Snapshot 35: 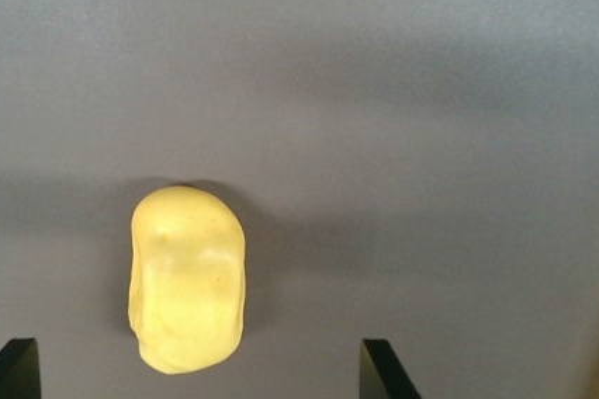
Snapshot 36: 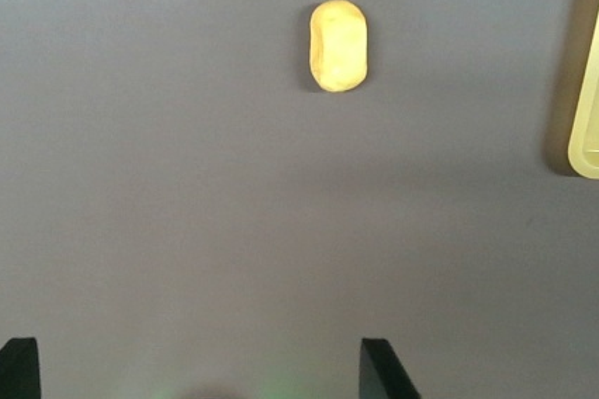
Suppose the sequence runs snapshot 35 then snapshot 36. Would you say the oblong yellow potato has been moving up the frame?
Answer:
yes
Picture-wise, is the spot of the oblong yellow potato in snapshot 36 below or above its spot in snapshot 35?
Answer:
above
